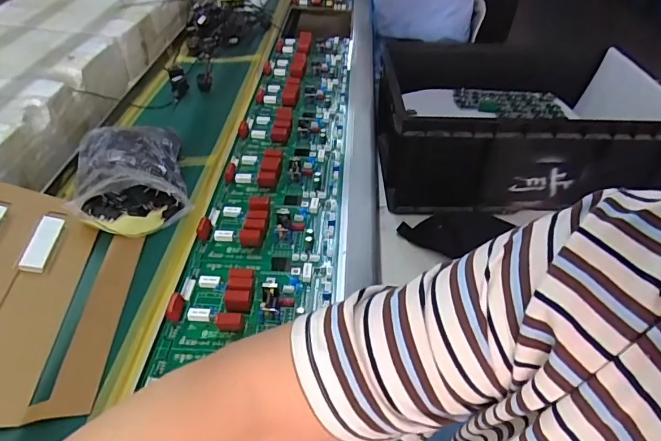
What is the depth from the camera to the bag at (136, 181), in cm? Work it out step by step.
Edge pixels: (66, 204), (191, 204)
Real size parallel to the image plane: about 16.3 cm
Size in pixels = 191 - 66 = 125 px
Focal length: about 450 px
Distance from the camera = focal length * real size / size in pixels = 450 * 16.3 / 125 = 58.7 cm
